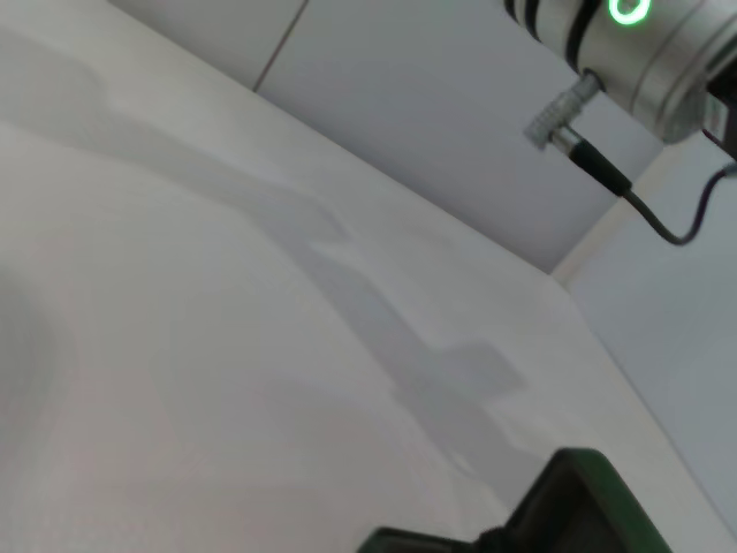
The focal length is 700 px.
The spot at pixel [506, 431] is at a depth of 40.0 cm.
The depth of the spot at pixel [495, 277] minus the depth of the spot at pixel [40, 413] comes out to 38.6 cm.
The range from the camera to the spot at pixel [613, 138] is 67.5 cm.
The depth of the spot at pixel [656, 315] is 61.6 cm.
The vector from the spot at pixel [613, 138] to the spot at pixel [656, 315] has a length of 17.8 cm.
The distance from the camera to the spot at pixel [653, 338] comes out to 60.9 cm.
Between the spot at pixel [40, 413] and the spot at pixel [366, 500], the distance is 12.7 cm.
